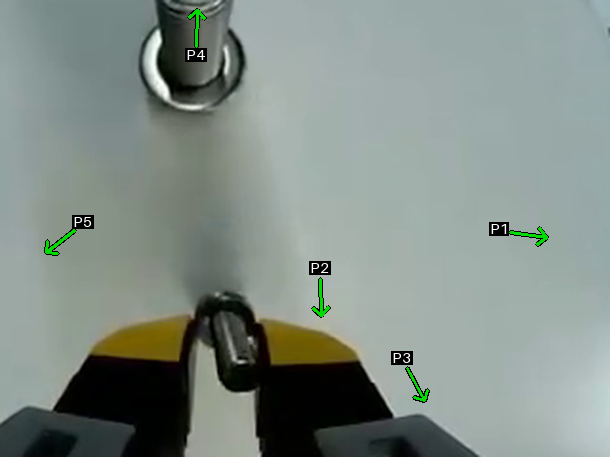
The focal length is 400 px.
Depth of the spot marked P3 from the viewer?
0.165 meters

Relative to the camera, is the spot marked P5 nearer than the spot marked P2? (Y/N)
Y

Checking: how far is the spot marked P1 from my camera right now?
0.185 meters

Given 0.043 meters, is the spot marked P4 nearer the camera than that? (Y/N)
N

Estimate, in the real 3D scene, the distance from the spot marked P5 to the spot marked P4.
0.103 meters

